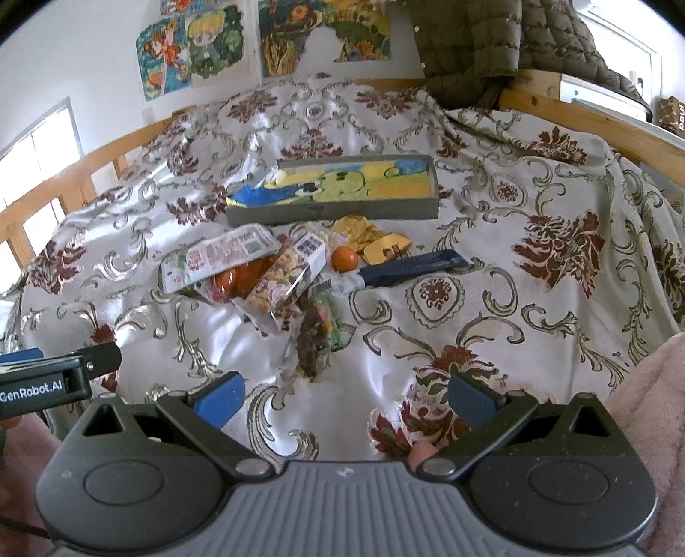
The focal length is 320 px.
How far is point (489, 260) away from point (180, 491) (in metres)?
0.396

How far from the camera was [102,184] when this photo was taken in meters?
0.639

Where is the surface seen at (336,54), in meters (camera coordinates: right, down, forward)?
(-0.041, -0.988, 1.013)

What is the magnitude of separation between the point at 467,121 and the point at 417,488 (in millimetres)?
857

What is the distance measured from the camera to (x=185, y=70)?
96.5 cm

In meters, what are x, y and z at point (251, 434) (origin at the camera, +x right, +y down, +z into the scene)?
(-0.071, 0.102, 0.216)

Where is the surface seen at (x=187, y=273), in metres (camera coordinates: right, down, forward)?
(-0.196, -0.030, 0.356)

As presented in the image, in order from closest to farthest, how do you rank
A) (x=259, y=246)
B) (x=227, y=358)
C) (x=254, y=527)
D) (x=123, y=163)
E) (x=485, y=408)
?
(x=254, y=527) < (x=485, y=408) < (x=227, y=358) < (x=259, y=246) < (x=123, y=163)

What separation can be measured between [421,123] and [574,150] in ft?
1.551

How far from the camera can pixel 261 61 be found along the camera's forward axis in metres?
1.002

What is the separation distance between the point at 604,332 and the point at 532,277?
0.365 feet

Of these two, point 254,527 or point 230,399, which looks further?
point 230,399

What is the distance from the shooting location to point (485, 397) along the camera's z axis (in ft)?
0.304

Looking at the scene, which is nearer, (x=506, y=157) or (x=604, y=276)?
(x=604, y=276)

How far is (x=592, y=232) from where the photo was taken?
0.318 meters

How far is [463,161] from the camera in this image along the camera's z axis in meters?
0.621

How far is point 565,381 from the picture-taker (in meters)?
0.205

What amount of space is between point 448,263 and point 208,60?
1.323 meters

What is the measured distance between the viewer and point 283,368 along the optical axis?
280mm

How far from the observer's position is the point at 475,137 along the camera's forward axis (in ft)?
2.189

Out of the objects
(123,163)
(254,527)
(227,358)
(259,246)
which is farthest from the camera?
(123,163)

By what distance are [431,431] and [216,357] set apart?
0.664 feet
